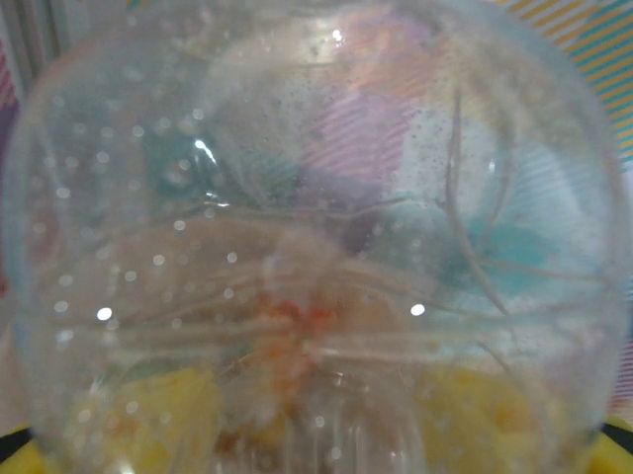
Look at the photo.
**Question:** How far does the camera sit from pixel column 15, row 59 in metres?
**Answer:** 0.345m from the camera.

